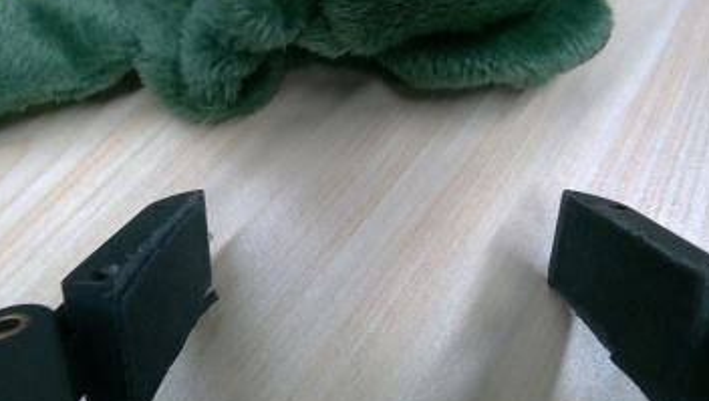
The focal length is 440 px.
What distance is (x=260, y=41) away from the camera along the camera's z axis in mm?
96

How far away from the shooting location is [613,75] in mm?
132

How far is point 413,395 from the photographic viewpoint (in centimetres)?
9.2

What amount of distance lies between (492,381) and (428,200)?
44mm

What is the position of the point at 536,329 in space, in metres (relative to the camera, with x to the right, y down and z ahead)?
(0.040, 0.029, 0.099)

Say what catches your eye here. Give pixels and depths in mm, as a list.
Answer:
- cloth (319,15): 98 mm

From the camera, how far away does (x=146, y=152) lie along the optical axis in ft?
0.382

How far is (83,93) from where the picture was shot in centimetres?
11.6

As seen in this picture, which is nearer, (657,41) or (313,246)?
(313,246)

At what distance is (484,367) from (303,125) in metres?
0.075

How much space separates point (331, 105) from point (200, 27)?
41 millimetres

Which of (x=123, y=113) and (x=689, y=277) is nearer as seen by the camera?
(x=689, y=277)

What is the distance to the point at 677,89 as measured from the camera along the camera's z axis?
0.130 meters

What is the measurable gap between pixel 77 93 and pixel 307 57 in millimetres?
65

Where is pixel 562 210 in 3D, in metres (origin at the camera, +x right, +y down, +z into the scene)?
(0.041, 0.002, 0.088)

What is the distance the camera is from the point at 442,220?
0.110 metres

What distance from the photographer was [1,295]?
3.88 inches

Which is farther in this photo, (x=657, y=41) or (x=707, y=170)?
(x=657, y=41)
